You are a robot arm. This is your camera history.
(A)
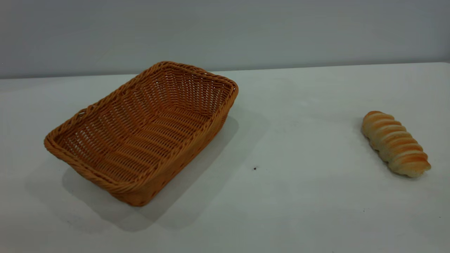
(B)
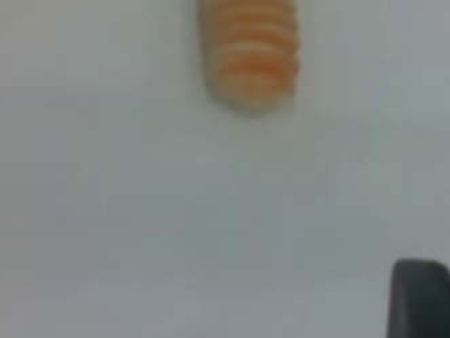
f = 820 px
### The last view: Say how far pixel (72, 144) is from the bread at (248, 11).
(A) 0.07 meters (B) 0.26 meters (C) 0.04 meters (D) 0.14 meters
D

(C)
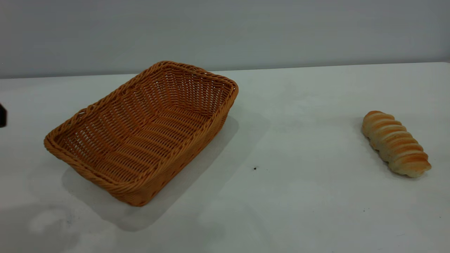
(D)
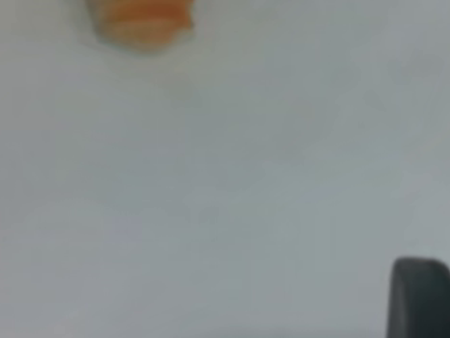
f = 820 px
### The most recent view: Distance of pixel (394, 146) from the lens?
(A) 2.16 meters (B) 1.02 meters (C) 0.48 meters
C

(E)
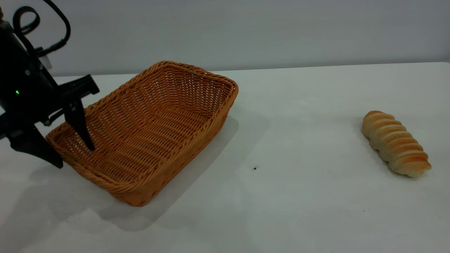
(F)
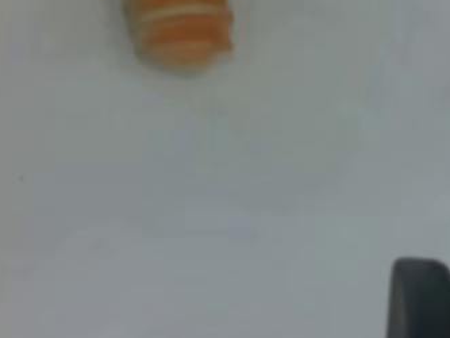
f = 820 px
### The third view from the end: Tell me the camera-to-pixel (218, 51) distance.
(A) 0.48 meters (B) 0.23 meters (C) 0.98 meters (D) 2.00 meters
A

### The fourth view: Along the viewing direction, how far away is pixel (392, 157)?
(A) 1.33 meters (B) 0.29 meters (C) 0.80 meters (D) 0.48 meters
D

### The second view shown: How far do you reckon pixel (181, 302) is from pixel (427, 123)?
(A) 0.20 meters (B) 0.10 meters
A

